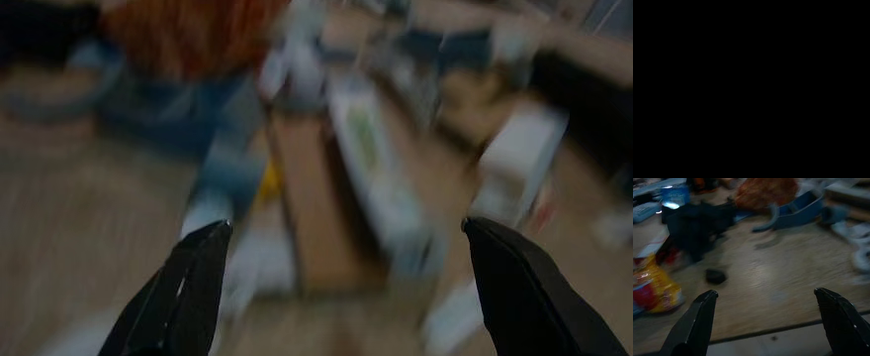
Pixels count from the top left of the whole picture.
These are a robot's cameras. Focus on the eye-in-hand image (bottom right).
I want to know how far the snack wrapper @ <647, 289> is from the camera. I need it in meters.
0.189
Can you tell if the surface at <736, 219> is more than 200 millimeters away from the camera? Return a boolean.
True
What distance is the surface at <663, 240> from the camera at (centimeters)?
28.3
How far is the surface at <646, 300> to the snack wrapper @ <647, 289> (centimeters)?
1.3
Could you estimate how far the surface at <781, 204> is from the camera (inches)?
12.8
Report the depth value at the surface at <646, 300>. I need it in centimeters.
19.0
